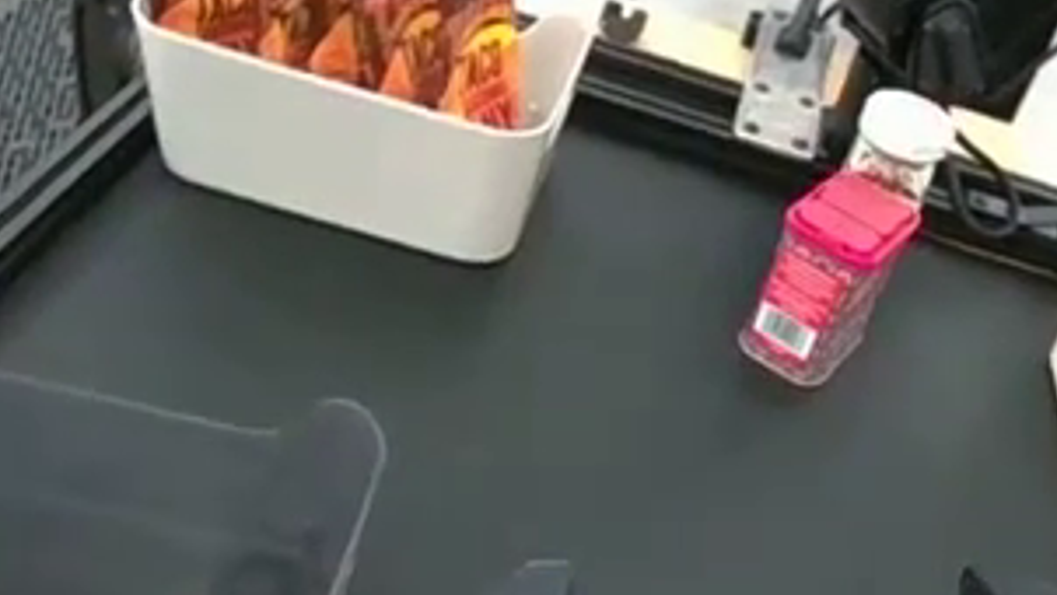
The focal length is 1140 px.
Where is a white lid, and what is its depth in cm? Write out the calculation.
Location: (904, 124)
Opposite edges: (867, 110), (950, 145)
Apparent size = √((950 - 867)² + (145 - 110)²) = 90 px
Physical size ≈ 4.5 cm
Distance = focal length × physical size / apparent size = 1140 × 4.5 / 90 = 57.0 cm
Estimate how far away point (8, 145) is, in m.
0.960
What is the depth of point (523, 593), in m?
0.100
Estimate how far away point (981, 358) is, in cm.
61.4
